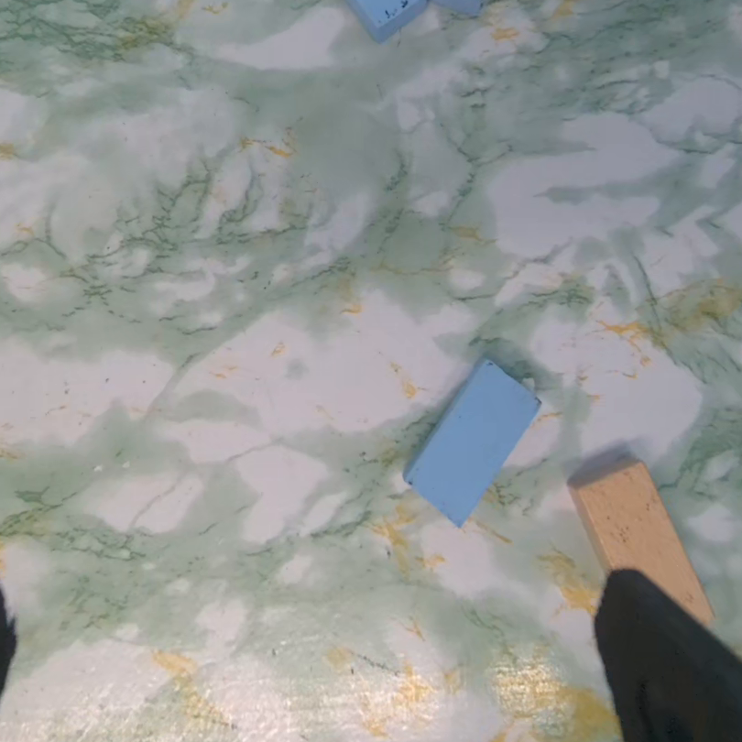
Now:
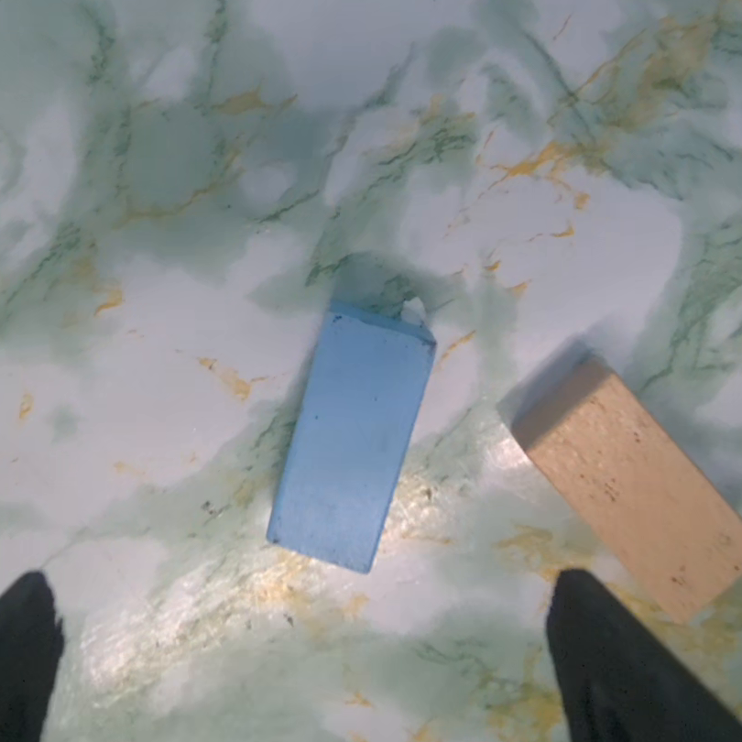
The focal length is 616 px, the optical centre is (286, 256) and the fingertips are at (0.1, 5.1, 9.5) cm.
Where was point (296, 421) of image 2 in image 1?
[437, 423]
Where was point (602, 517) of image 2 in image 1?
[614, 550]
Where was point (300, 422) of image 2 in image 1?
[447, 417]
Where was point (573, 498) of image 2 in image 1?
[598, 532]
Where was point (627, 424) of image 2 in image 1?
[644, 496]
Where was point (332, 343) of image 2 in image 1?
[480, 379]
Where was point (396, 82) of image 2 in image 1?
[554, 254]
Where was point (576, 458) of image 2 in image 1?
[607, 504]
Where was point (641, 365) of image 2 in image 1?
[659, 475]
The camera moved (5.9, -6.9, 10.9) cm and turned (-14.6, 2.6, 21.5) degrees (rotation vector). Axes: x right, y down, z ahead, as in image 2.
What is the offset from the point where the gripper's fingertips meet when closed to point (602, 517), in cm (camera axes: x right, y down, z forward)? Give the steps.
In image 1: (614, 550)
Lens distortion: small
With the camera's turn undone = (614, 550) rotated by (14.6, -2.6, -21.5) degrees = (612, 253)
Parallax in y = 253 - 517 = -264 px
Pixels from centre = 253 - 256 = -3 px
Depth = (focal length * move down - pixels from centre * move ahead) / parallax = (616 * (-6.9) - (-3) * 10.9) / (-264) = (-4250.4 - (-32.7)) / (-264) = -4217.7 / (-264) = 16.0 cm
Right of the camera ≈ 8.2 cm
Down from the camera ≈ 6.3 cm
From the fingertips = (right, down, depth) - fingertips = (8.2, 6.3, 16.0) - (0.1, 5.1, 9.5) = (8.1, 1.2, 6.5) cm
Would the fingertips close on that exact spot? no
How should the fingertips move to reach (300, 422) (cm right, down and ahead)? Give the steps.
In image 1: (447, 417)
Lens distortion: small
With the camera's turn undone = (447, 417) rotated by (14.6, -2.6, -21.5) degrees = (432, 197)
Parallax in y = 197 - 422 = -225 px
Pixels from centre = 197 - 256 = -59 px
Depth = (focal length * move down - pixels from centre * move ahead) / parallax = (616 * (-6.9) - (-59) * 10.9) / (-225) = (-4250.4 - (-643.1)) / (-225) = -3607.3 / (-225) = 16.0 cm
Right of the camera ≈ 0.3 cm
Down from the camera ≈ 4.0 cm
From the fingertips = (right, down, depth) - fingertips = (0.3, 4.0, 16.0) - (0.1, 5.1, 9.5) = (0.2, -1.1, 6.5) cm
Would the fingertips close on that exact spot? no
